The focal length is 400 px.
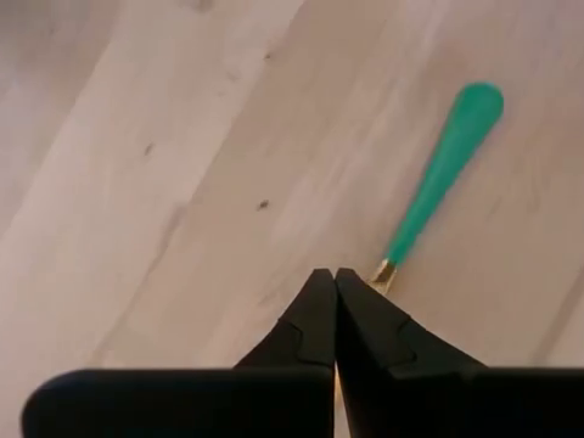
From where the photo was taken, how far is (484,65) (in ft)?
0.667

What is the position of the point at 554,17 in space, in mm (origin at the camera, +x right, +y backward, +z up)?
(134, -200, 103)

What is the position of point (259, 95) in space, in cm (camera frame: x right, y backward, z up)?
(-1.8, -21.9, 6.8)

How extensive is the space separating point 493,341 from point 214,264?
0.482 ft

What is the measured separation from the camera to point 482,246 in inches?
7.72

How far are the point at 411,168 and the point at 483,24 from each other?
0.085 meters

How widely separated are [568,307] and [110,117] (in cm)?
26.5

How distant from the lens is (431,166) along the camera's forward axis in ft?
0.663

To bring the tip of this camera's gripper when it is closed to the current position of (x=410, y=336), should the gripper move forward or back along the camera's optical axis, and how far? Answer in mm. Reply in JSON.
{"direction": "back", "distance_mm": 42}

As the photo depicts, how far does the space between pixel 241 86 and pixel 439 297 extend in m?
0.154

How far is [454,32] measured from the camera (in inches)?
8.14

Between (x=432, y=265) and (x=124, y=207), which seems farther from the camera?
(x=124, y=207)

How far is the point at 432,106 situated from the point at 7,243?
0.838 ft

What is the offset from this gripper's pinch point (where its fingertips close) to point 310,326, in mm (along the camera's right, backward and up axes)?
(-7, 39, 1)

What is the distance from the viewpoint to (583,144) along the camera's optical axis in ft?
0.635

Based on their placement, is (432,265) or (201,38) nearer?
(432,265)

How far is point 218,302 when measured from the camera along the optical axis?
212 millimetres

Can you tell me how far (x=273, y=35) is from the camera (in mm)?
221

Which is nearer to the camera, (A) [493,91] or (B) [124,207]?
(A) [493,91]

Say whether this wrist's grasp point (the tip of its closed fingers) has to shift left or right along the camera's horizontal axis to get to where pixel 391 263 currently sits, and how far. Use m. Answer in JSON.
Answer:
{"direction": "right", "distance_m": 0.040}

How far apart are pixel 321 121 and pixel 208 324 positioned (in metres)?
0.125

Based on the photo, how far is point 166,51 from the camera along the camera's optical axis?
0.229 m

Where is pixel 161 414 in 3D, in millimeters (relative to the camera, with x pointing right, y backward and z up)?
(-12, -35, -17)

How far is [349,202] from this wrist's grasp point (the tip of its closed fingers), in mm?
104

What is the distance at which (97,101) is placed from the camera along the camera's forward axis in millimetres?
233
